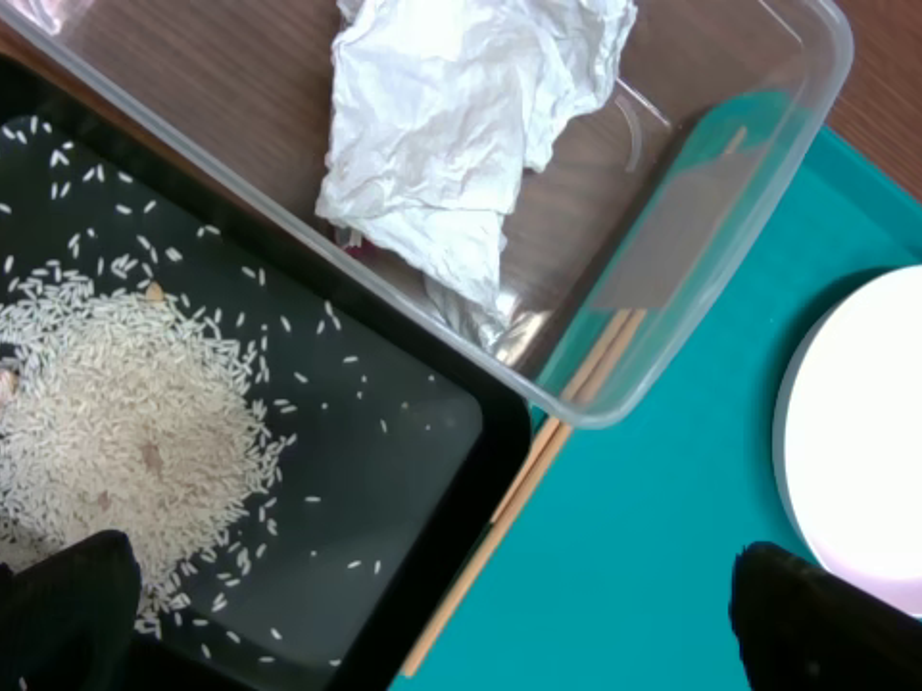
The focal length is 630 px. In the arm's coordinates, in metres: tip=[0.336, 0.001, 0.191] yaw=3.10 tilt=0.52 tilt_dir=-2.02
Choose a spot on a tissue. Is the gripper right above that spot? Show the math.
Tissue: pixel (467, 75)
Where the gripper would land: (345, 426)
Gap right in the picture: about 0.044 m
Gap up in the picture: about 0.146 m
Picture right, in the arm's axes = (cos(yaw), sin(yaw)) = (cos(3.10), sin(3.10)) = (-0.999, 0.042)
Picture up, in the arm's axes = (-sin(yaw), cos(yaw)) = (-0.042, -0.999)
Move = gap right * picture right + gap up * picture up = 0.044 * (-0.999, 0.042) + 0.146 * (-0.042, -0.999) = (-0.050, -0.144) m
New position = tip + move = (0.336, 0.001) + (-0.050, -0.144) = (0.286, -0.143) m
Length of the move = sqrt((-0.050)^2 + (-0.144)^2) = 0.152 m
Lined up (within 0.02 m)? 0.152 >= 0.02, so no
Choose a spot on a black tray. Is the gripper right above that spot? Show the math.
Black tray: pixel (408, 488)
Where the gripper would land: (345, 426)
Gap right in the picture: about 0.029 m
Gap up in the picture: about -0.030 m
Picture right, in the arm's axes = (cos(yaw), sin(yaw)) = (cos(3.10), sin(3.10)) = (-0.999, 0.042)
Picture up, in the arm's axes = (-sin(yaw), cos(yaw)) = (-0.042, -0.999)
Move = gap right * picture right + gap up * picture up = 0.029 * (-0.999, 0.042) + (-0.030) * (-0.042, -0.999) = (-0.028, 0.031) m
New position = tip + move = (0.336, 0.001) + (-0.028, 0.031) = (0.308, 0.032) m
Length of the move = sqrt((-0.028)^2 + 0.031^2) = 0.042 m
Lined up (within 0.02 m)? 0.042 >= 0.02, so no
